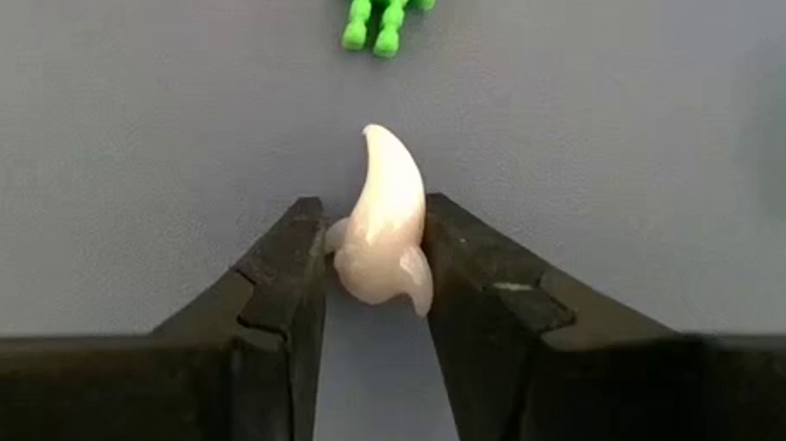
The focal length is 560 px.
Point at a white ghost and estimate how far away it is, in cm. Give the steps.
Pixel: (385, 239)
Opposite edges: (368, 126), (383, 302)
Size in pixels = √((383 − 368)² + (302 − 126)²) = 177 px
Actual size ≈ 3.3 cm
Distance from the camera = focal length × actual size ÷ size in pixels = 560 × 3.3 ÷ 177 = 10.4 cm
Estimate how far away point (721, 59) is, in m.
0.109
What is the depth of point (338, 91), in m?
0.109
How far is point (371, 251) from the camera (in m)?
0.100
